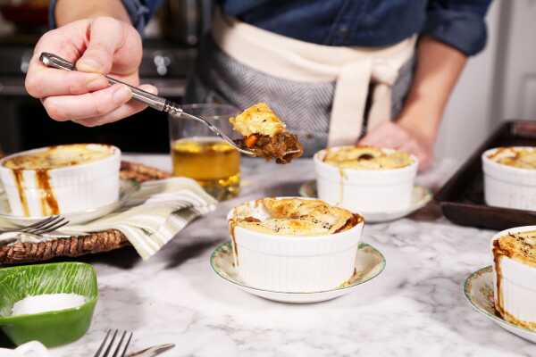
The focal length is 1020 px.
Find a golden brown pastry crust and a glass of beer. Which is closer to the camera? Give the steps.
Golden brown pastry crust: pixel (297, 218), depth ~ 83.3 cm
Glass of beer: pixel (206, 150), depth ~ 107.4 cm
Compare the depths: 83.3 < 107.4
Answer: golden brown pastry crust
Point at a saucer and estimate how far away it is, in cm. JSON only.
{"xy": [362, 276], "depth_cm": 82.1}
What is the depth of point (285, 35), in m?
1.219
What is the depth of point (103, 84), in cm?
85.3
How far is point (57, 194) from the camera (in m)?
0.921
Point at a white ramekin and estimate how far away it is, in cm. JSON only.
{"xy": [296, 259], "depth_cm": 78.8}
